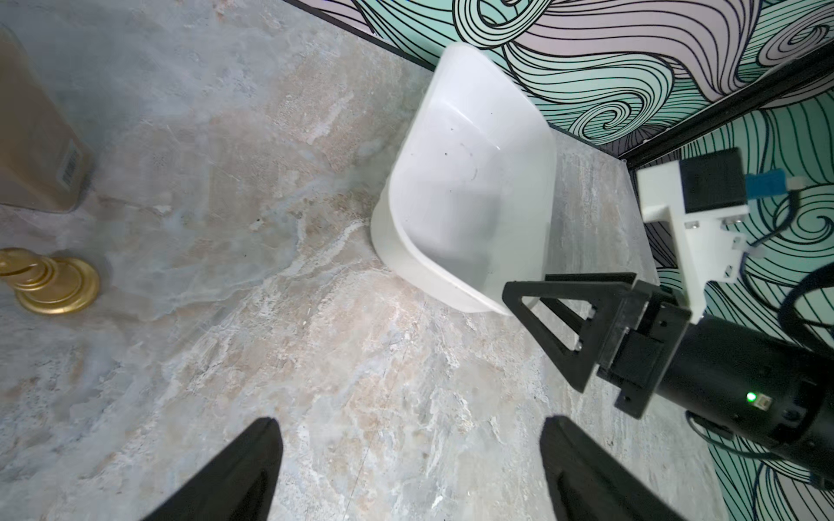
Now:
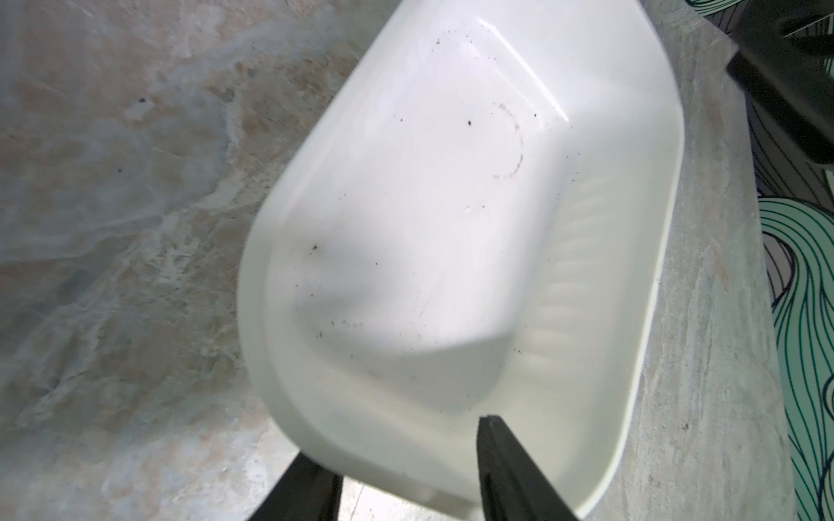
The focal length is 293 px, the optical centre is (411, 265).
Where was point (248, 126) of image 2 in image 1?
[308, 231]
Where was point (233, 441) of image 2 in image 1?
[291, 412]
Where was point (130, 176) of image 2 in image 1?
[249, 258]
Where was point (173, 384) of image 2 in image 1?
[263, 373]
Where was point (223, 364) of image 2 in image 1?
[289, 365]
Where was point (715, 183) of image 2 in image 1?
[616, 258]
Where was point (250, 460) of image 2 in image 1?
[301, 425]
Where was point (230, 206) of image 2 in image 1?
[297, 274]
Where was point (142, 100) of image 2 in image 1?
[258, 220]
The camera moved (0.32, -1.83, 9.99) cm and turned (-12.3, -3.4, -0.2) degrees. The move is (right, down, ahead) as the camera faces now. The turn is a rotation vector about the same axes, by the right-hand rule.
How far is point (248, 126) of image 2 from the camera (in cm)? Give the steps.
Match in image 1: (308, 231)
Lens distortion: small
Without the rotation = (308, 231) rotated by (12.3, 3.4, 0.2) degrees = (323, 166)
Parallax in x = 323 - 248 = 75 px
Pixels from centre = 323 - 411 = -88 px
Depth = (focal length * move right - pixels from centre * move ahead) / parallax = (293 * 0.32 - (-88) * 9.99) / 75 = (93.76 - (-879.12)) / 75 = 972.88 / 75 = 13.0 cm
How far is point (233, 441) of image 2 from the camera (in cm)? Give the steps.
Match in image 1: (291, 412)
Lens distortion: small, but non-square pixels can throw off triangulation
Depth by eye: about 11.8 cm
